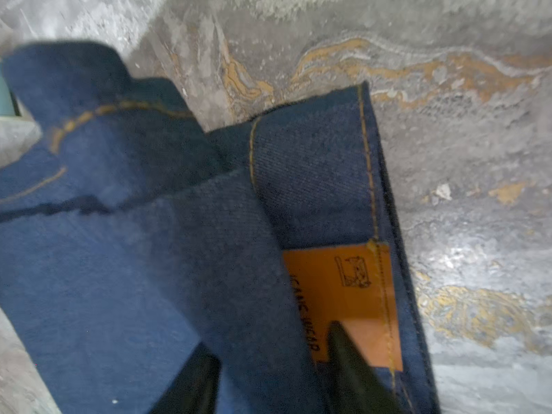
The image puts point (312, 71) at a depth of 11 cm.
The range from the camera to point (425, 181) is 10 cm.
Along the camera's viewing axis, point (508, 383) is 11 cm out.
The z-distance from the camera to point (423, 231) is 11 cm.
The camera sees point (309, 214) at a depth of 10 cm.
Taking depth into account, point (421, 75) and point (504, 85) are 3 cm apart.
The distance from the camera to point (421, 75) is 9 cm.
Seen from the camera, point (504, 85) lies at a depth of 8 cm.
